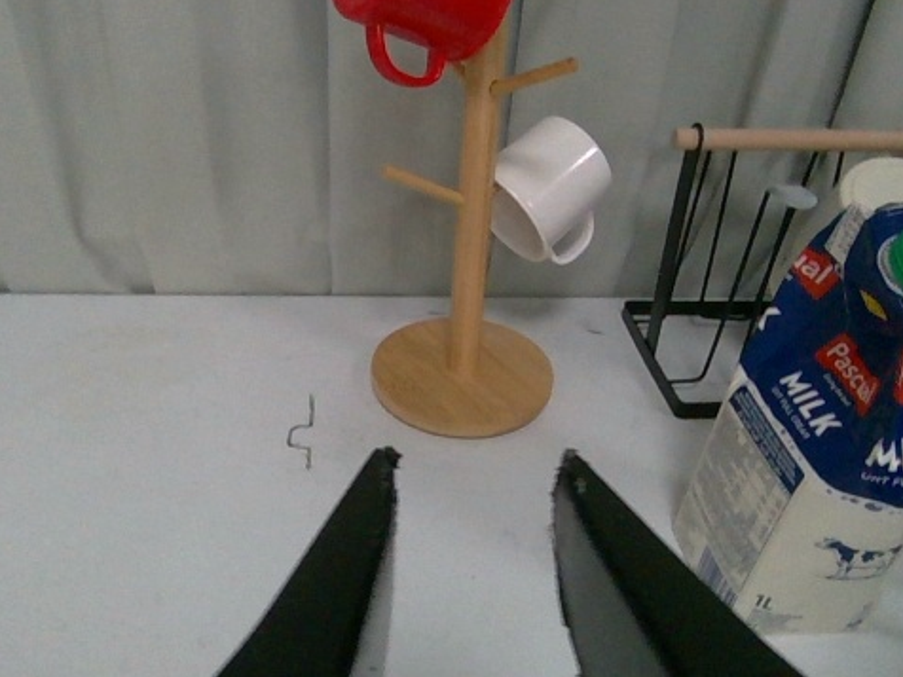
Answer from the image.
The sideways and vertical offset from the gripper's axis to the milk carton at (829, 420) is 171 mm to the right and 129 mm down.
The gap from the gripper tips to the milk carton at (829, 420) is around 269 mm.
